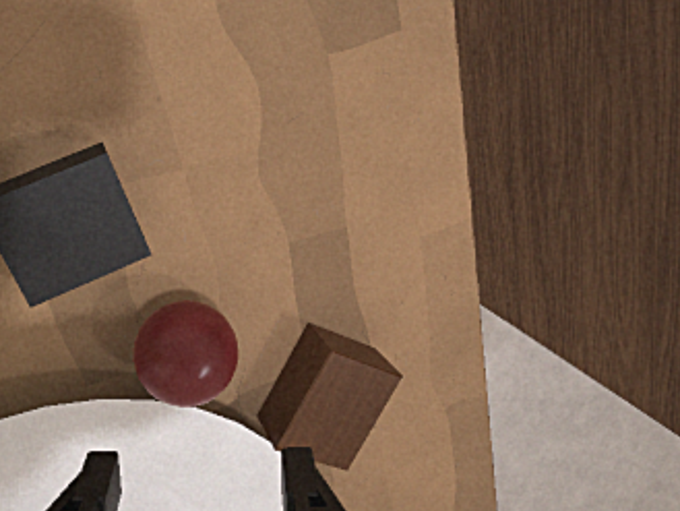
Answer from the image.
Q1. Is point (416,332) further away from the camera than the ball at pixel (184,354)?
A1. Yes

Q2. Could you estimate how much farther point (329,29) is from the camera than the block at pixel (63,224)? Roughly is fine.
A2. 0.04 m

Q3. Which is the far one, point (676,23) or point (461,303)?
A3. Point (676,23)

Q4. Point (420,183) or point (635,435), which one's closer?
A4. Point (420,183)

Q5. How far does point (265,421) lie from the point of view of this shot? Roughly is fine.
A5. 0.26 m

